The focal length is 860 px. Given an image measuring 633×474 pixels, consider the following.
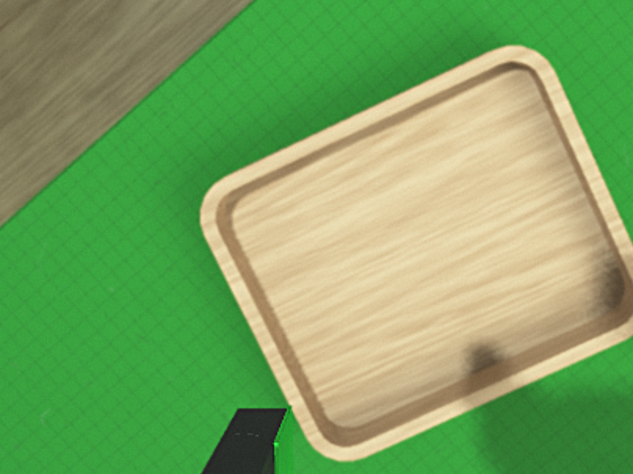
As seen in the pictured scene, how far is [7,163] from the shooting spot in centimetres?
120.6

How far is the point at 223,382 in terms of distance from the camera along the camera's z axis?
46.0 centimetres

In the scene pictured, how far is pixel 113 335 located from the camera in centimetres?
46.1

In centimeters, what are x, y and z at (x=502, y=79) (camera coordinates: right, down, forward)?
(9.2, -7.8, 41.5)

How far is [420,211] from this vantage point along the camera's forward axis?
1.413 ft

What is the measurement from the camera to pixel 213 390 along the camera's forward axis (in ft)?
1.514

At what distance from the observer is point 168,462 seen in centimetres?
47.1

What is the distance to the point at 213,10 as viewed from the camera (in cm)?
114.1

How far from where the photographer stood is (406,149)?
426mm
